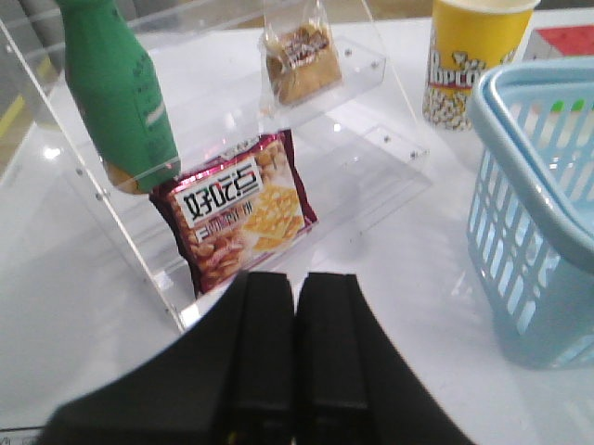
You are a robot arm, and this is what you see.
Q: Which would survive longer if the image were gradually cropped from the right: the popcorn cup or the maroon-edged cracker packet at (234,210)?
A: the maroon-edged cracker packet
Q: To make the popcorn cup bump the maroon-edged cracker packet at (234,210) by a sideways shove, should the shove go rightward or leftward, as the camera sees it?
A: leftward
Q: Suppose a fan blew on the green bottle at (112,82) from the side that faces away from the centre of the picture. Which way would it get pushed, right or left?
A: right
Q: Starting a slow downward pan at the top of the picture, which would a viewer see before the other: the popcorn cup or the maroon-edged cracker packet at (234,210)?
A: the popcorn cup
